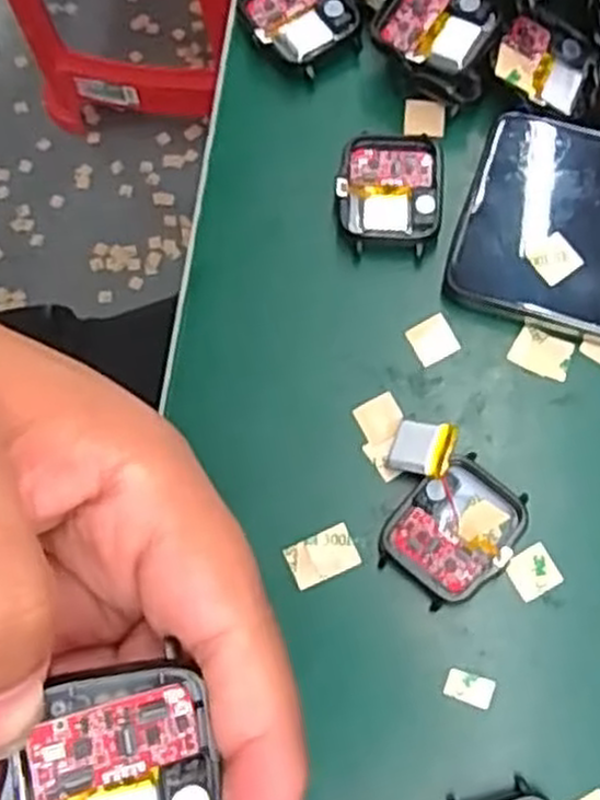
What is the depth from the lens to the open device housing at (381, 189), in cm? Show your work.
Opposite edges: (386, 136), (386, 248)
Physical span across the view ≈ 4.2 cm
Span in the image = 248 - 136 = 112 px
Focal length ≈ 860 px
Distance from the camera = focal length * physical span / span in the image = 860 * 4.2 / 112 = 32.2 cm
